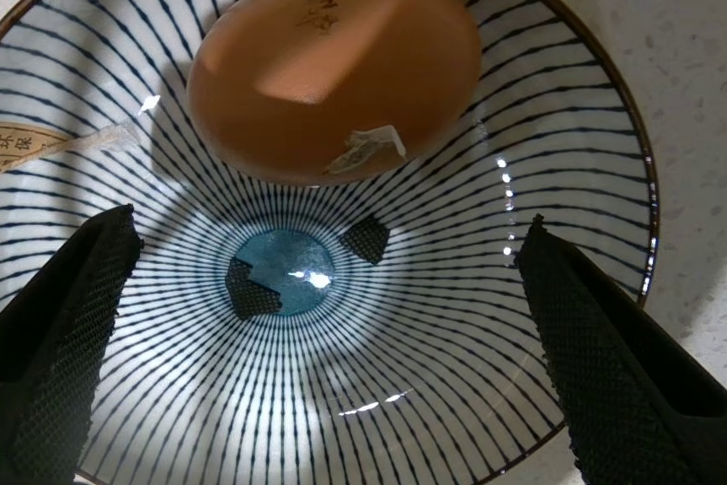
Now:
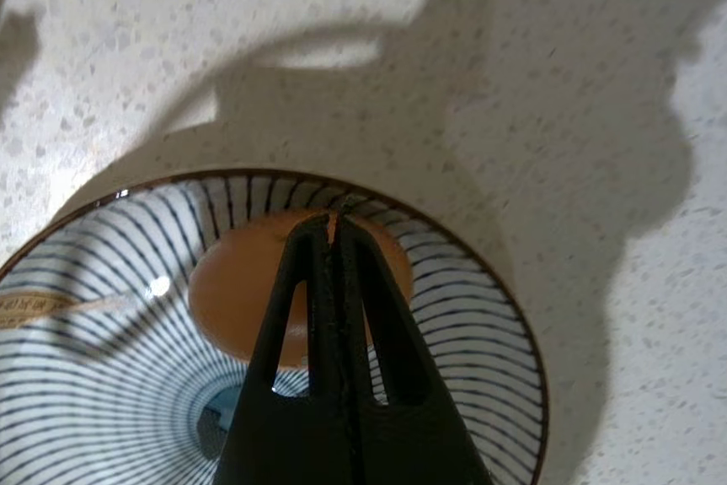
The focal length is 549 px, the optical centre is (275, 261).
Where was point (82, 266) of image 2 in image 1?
[65, 89]
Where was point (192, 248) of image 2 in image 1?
[196, 57]
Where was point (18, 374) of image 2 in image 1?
[17, 232]
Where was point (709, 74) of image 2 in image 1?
out of view
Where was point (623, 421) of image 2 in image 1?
out of view
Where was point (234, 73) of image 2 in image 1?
out of view
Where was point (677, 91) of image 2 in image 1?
out of view
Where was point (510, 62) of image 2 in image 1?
out of view
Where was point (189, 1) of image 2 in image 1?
out of view
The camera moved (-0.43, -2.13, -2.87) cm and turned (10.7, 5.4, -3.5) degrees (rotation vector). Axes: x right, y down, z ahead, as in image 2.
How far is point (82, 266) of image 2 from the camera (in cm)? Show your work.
In image 1: (65, 89)
Lens distortion: small
Without the rotation = (65, 89) rotated by (-10.7, -5.4, 3.5) degrees = (22, 178)
Shift in y = 178 - 266 = -88 px
Pixels from centre = 178 - 261 = -83 px
Depth = (focal length × move down - pixels from centre × move ahead) / shift = (549 × (-2.13) - (-83) × (-2.87)) / (-88) = (-1169.37 - 238.21) / (-88) = -1407.58 / (-88) = 16.0 cm
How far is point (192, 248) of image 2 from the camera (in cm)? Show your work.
In image 1: (196, 57)
Lens distortion: small
Without the rotation = (196, 57) rotated by (-10.7, -5.4, 3.5) degrees = (157, 159)
Shift in y = 159 - 248 = -89 px
Pixels from centre = 159 - 261 = -102 px
Depth = (focal length × move down - pixels from centre × move ahead) / shift = (549 × (-2.13) - (-102) × (-2.87)) / (-89) = (-1169.37 - 292.74) / (-89) = -1462.11 / (-89) = 16.4 cm
